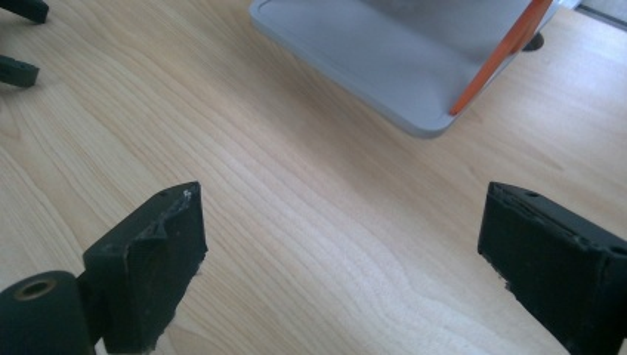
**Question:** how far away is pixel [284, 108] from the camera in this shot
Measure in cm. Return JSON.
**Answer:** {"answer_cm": 28.6}

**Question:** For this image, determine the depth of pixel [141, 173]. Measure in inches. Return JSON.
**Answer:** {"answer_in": 10.0}

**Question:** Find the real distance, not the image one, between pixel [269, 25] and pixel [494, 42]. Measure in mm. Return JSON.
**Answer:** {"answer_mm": 225}

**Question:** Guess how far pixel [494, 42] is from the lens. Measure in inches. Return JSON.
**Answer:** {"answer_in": 12.4}

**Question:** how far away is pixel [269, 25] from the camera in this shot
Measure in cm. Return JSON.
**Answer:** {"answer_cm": 32.8}

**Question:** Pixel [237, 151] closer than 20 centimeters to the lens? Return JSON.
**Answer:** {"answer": false}

